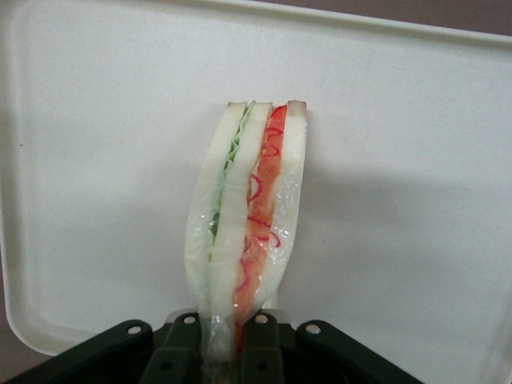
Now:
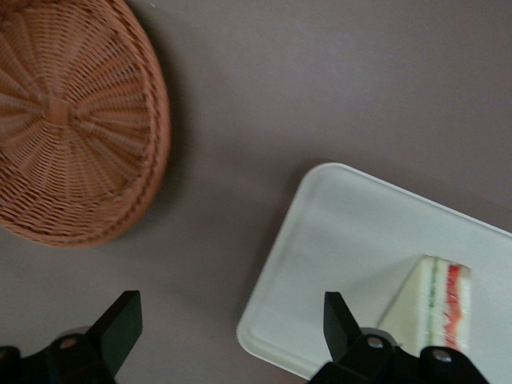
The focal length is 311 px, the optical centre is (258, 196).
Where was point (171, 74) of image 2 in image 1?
out of view
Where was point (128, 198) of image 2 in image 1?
out of view
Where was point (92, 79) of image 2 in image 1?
out of view
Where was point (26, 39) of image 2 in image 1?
out of view
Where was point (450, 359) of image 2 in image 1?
on the gripper
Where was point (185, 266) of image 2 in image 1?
out of view
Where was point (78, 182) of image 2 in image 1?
out of view
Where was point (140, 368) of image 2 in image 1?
out of view
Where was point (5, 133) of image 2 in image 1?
out of view
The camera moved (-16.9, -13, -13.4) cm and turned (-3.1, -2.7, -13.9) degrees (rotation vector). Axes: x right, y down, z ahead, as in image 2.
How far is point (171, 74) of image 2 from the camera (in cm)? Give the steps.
In image 1: out of view, so can't triangulate
Depth by eye ~ 32.5 cm
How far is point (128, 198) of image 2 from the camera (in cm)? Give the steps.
In image 1: out of view, so can't triangulate
Depth by eye ~ 33.5 cm
